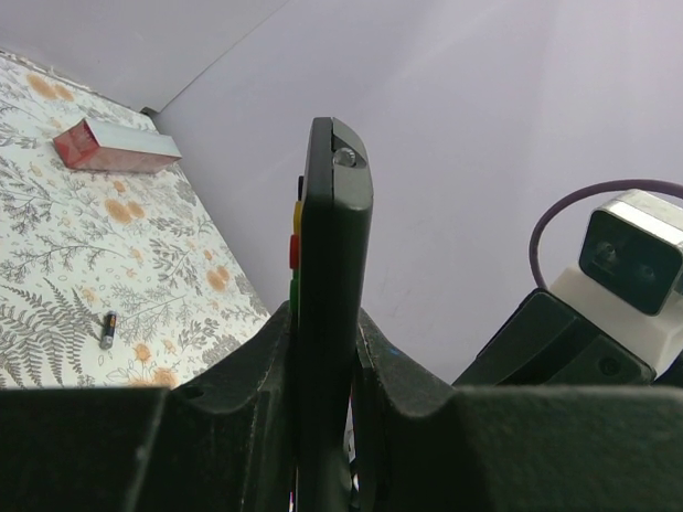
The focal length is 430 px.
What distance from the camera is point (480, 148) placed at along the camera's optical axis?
73.9cm

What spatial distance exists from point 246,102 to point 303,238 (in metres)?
0.829

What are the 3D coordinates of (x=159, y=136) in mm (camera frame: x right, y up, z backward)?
(-280, 184, -658)

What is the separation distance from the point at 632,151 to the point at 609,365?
2.137ft

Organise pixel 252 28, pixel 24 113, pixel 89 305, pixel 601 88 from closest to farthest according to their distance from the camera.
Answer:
pixel 89 305, pixel 24 113, pixel 601 88, pixel 252 28

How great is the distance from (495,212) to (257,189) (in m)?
0.436

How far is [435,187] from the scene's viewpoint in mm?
759

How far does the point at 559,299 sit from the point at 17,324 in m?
0.400

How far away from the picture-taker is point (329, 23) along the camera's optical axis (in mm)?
790

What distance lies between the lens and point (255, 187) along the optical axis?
834mm

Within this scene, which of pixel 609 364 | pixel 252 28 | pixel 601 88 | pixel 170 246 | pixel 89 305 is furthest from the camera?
pixel 252 28

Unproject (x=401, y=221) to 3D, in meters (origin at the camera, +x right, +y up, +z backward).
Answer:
(0.105, 0.062, -0.774)

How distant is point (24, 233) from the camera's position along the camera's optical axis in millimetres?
406

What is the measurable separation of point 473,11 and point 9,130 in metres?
0.704

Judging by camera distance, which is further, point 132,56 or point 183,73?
point 183,73

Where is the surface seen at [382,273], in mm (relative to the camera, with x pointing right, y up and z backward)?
(73, -31, -786)

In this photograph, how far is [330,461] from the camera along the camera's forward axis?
0.102 metres

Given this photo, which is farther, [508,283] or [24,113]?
[508,283]

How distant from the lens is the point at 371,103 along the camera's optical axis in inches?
30.67

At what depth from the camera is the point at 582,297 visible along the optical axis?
0.204 m

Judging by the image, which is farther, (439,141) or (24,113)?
(439,141)

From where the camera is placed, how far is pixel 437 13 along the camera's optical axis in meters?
0.748

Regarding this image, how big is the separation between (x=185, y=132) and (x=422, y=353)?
0.628 m
